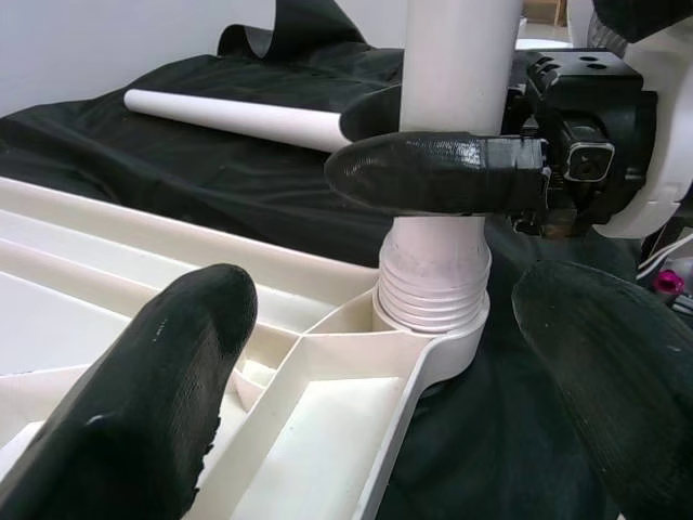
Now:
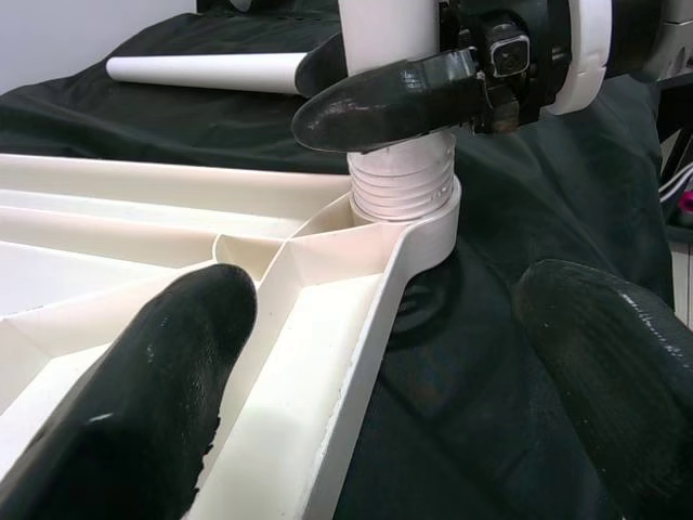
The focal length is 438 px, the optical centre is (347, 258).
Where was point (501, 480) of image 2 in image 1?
out of view
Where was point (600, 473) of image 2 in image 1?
on the gripper
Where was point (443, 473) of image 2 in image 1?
out of view
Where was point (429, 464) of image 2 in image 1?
out of view
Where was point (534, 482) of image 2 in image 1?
out of view
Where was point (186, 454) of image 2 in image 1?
on the gripper
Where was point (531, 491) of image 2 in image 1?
out of view
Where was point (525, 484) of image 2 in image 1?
out of view
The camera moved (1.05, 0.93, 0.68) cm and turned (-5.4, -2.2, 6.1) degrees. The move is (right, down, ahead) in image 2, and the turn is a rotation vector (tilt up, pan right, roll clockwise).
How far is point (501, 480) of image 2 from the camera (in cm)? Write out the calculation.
In image 1: out of view, so can't triangulate
Estimated depth ≈ 14.9 cm
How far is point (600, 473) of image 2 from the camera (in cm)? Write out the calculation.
In image 1: it moves with the camera, so can't triangulate
Estimated depth ≈ 7.4 cm
